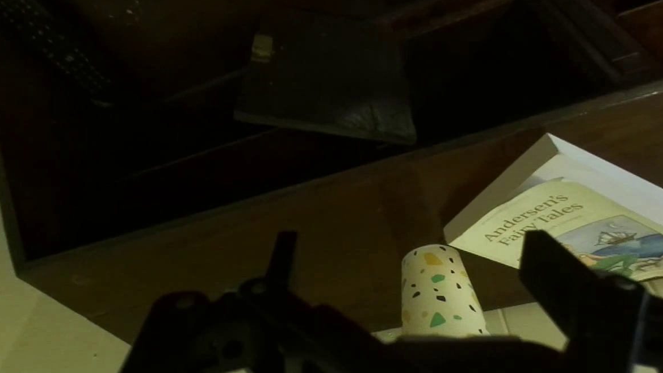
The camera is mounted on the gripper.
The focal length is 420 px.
Find the patterned cup and give the pixel. Format: JSON
=> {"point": [443, 294]}
Andersen book visible? Format: JSON
=> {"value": true}
How far is the spot at pixel (485,300) from where the picture was taken? Report lengths in centimeters. No need to be exact. Format: JSON
=> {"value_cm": 48}
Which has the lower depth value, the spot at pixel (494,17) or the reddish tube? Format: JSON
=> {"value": null}
